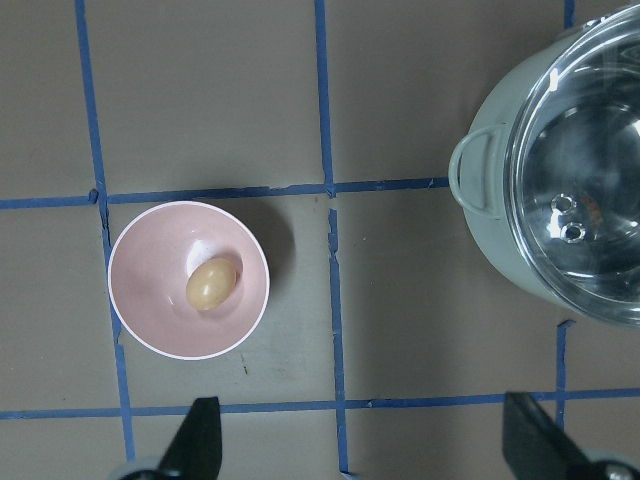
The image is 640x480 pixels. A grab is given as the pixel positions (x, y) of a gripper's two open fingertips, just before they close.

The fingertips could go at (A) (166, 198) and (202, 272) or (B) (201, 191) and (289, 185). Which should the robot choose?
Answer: A

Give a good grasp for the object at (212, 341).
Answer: [[151, 203], [205, 274]]

